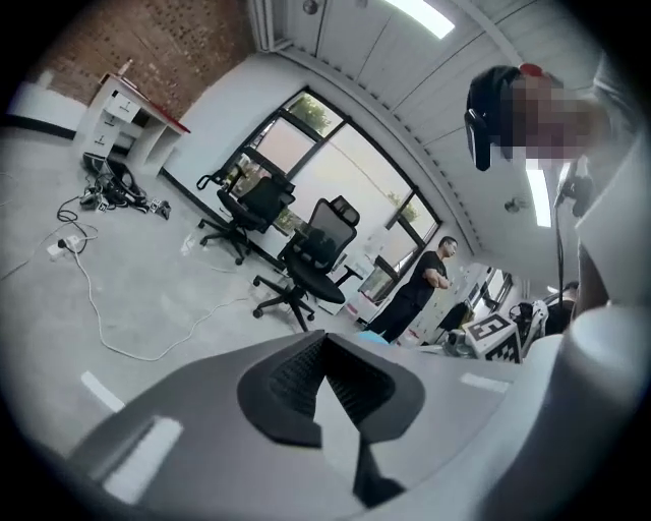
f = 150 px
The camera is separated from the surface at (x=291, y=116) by 1913 millimetres.
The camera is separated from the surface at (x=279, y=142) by 2062 millimetres.
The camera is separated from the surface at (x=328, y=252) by 1473 millimetres.
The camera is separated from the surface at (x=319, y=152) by 2178 millimetres.
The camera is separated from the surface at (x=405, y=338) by 2069 millimetres.
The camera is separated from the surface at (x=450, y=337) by 175 millimetres.
